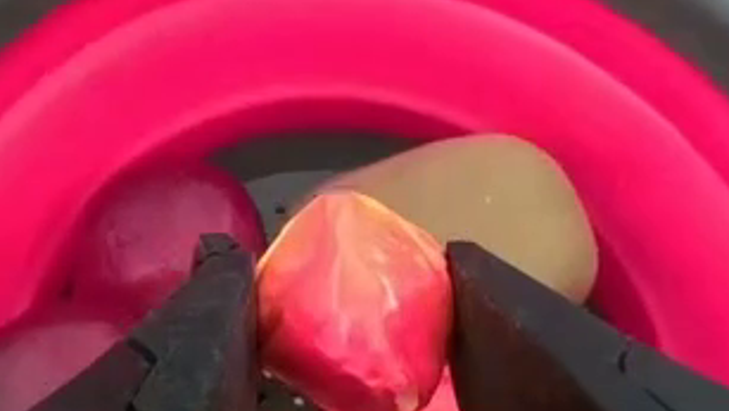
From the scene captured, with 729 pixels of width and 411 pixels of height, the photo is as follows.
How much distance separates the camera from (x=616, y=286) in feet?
0.605

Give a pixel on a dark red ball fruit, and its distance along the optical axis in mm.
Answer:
(160, 229), 157 mm

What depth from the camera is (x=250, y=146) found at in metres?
0.186

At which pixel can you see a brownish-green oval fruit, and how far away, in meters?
(502, 205), 0.161 meters

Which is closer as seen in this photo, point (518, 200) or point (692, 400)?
point (692, 400)

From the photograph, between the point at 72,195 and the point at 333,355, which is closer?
the point at 333,355

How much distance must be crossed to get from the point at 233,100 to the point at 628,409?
0.426 ft

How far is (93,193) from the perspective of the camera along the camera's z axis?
16.4 centimetres

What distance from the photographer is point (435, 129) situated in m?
0.186

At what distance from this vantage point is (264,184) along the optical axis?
0.188 meters

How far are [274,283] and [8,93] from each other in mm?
81

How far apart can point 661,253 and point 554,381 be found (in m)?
0.110

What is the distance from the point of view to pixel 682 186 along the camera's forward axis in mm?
169

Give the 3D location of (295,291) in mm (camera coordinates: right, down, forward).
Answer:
(-9, 11, 100)

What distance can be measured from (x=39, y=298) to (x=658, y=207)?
133mm

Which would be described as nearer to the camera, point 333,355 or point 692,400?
point 692,400

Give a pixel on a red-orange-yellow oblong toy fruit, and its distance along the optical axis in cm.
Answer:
(352, 305), 9.8 cm

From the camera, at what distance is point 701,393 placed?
0.227 ft

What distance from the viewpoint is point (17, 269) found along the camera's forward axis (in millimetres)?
152

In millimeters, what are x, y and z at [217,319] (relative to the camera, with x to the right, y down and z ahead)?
(-15, 12, 80)
